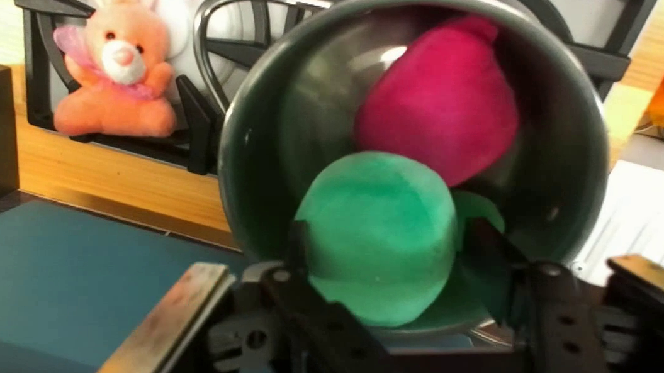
**Is the point at (544, 286) further back in the scene than the point at (106, 316)? True or false?**
False.

**Distance between the point at (106, 316) and the point at (530, 9) please**
About 21.1 cm.

**between the point at (465, 117) and the point at (167, 363) which is further from camera**
The point at (465, 117).

**Let me check the distance from the point at (348, 67) to the point at (85, 324).**
About 15.1 cm.

